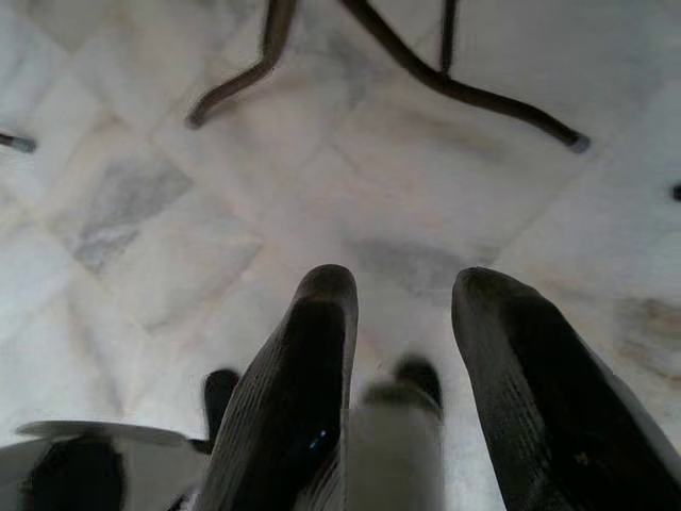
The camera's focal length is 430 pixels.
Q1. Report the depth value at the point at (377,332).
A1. 25.4 inches

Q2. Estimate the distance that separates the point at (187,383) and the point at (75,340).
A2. 9.5 inches

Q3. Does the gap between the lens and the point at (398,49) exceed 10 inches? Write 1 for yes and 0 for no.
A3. 1

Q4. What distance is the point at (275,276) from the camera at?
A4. 27.3 inches

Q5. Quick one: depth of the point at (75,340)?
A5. 29.9 inches

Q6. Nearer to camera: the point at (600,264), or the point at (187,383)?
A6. The point at (600,264)

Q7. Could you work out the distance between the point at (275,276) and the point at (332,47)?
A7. 16.2 inches

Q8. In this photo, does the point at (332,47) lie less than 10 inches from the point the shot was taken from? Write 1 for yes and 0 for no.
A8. 0

